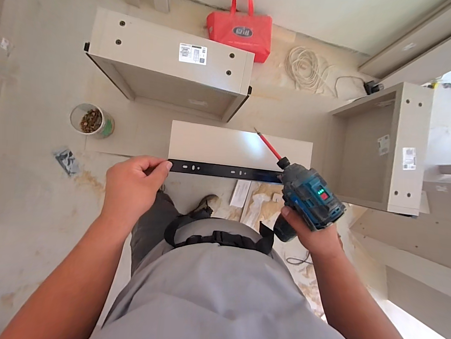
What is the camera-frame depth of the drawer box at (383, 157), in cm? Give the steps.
Edge pixels: (404, 82), (388, 212)
True size across the line of sight ~ 42.9 cm
Apparent size = sqrt((404 - 388)**2 + (212 - 82)**2) = 131 px
Focal length ~ 210 px
Distance from the camera = focal length * true size / apparent size = 210 * 42.9 / 131 = 68.8 cm
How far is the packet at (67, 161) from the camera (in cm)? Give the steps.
Edge pixels: (58, 148), (76, 174)
True size across the line of sight ~ 18.2 cm
Apparent size = sqrt((76 - 58)**2 + (174 - 148)**2) = 32 px
Distance from the camera = focal length * true size / apparent size = 210 * 18.2 / 32 = 119.4 cm
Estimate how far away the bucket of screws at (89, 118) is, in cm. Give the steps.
Edge pixels: (70, 112), (114, 130)
True size across the line of sight ~ 14.8 cm
Apparent size = sqrt((114 - 70)**2 + (130 - 112)**2) = 48 px
Distance from the camera = focal length * true size / apparent size = 210 * 14.8 / 48 = 64.8 cm
